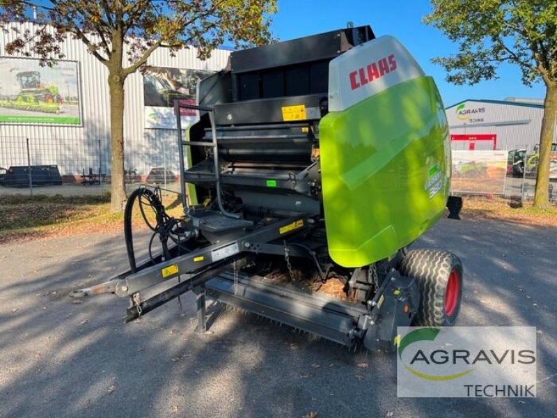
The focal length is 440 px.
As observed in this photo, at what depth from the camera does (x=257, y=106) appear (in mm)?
3789

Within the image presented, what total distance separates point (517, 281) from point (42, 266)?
6608 mm

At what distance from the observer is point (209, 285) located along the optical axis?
414 centimetres

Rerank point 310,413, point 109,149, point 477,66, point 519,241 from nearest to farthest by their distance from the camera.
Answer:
point 310,413, point 519,241, point 477,66, point 109,149

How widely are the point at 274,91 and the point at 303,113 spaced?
3.58 feet

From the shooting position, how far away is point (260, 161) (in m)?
4.07

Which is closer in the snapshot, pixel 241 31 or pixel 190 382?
pixel 190 382

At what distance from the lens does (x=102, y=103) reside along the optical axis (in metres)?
21.5

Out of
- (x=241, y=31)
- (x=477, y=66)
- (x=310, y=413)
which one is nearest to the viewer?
(x=310, y=413)

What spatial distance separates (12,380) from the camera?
10.8 feet

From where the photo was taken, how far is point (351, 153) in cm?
289

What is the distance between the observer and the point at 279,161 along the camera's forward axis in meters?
3.91

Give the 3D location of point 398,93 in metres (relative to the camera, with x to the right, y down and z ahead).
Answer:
(0.94, -0.90, 3.43)

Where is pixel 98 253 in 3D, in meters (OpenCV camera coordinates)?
(-2.96, 0.73, 7.22)

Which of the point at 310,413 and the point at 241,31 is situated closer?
the point at 310,413

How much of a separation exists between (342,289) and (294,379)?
0.88m

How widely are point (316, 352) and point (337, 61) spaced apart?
2336 millimetres

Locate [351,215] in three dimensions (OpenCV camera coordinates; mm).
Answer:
(486, 44, 2906)

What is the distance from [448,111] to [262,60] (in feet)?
122

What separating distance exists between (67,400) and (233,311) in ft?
6.16

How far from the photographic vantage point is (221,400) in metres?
3.01

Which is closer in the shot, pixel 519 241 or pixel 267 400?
pixel 267 400

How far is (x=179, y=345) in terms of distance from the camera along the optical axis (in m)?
3.87
